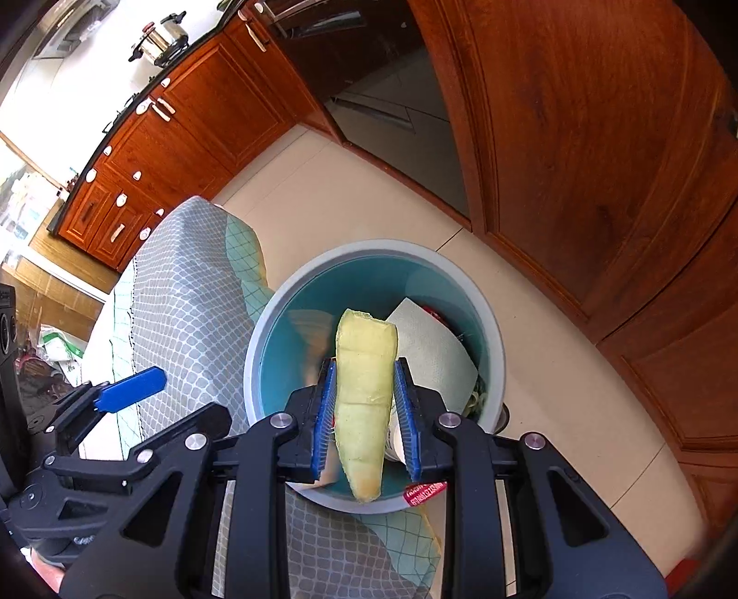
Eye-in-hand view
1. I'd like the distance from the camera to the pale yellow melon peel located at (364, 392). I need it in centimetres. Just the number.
12.2
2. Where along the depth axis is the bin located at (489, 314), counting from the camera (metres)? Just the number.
0.187
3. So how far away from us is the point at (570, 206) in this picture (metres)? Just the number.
0.271
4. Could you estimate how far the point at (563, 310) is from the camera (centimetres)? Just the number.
45.1
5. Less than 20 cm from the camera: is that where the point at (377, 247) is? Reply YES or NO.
NO
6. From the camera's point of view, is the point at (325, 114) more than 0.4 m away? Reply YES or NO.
YES
